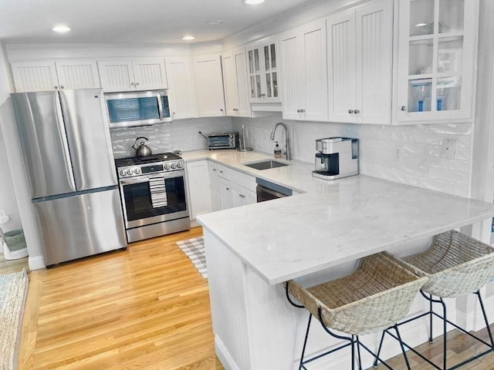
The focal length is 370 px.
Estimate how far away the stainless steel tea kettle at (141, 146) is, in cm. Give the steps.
Edges: (141, 136), (141, 157)
Real size ≈ 27.6 cm
Size in pixels = 157 - 136 = 21 px
Distance = focal length · real size / size in pixels = 370 · 27.6 / 21 = 486.3 cm
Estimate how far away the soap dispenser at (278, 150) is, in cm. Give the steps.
Edges: (277, 141), (277, 158)
Real size ≈ 20.0 cm
Size in pixels = 158 - 141 = 17 px
Distance = focal length · real size / size in pixels = 370 · 20.0 / 17 = 435.3 cm
